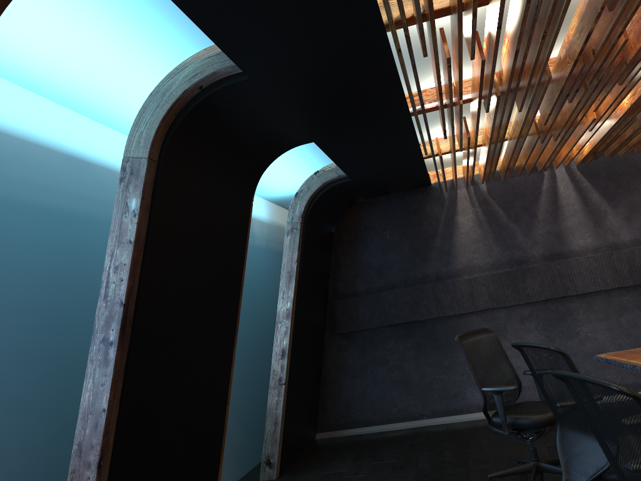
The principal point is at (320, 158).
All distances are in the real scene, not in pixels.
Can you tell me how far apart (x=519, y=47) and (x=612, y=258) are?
16.0 ft

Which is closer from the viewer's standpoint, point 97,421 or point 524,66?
point 97,421

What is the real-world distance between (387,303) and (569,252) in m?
2.48

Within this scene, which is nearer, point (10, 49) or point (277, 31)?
point (277, 31)

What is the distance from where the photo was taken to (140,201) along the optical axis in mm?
3248

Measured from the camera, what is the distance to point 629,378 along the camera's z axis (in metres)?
6.67

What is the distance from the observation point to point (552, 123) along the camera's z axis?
16.6 feet

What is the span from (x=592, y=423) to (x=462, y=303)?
17.5ft

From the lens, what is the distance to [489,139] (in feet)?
17.4

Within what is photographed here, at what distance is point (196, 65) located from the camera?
337cm

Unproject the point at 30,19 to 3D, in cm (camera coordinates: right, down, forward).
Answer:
(-175, -84, 332)

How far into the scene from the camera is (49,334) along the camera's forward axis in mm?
3819

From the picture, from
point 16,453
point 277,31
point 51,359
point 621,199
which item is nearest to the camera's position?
point 277,31

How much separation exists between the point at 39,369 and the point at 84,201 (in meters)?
1.36

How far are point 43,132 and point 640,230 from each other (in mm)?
6904

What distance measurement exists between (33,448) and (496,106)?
3.99 metres

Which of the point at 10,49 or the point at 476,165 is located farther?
the point at 476,165

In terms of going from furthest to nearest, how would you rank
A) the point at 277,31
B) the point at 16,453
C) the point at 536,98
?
1. the point at 536,98
2. the point at 16,453
3. the point at 277,31

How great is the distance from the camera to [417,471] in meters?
5.29

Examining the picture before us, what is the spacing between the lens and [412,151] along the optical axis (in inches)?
225

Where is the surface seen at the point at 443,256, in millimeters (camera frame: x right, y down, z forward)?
(1687, 1348, 7528)

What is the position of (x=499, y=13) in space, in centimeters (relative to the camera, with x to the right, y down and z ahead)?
(92, -75, 284)

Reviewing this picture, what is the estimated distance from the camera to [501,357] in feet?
16.1
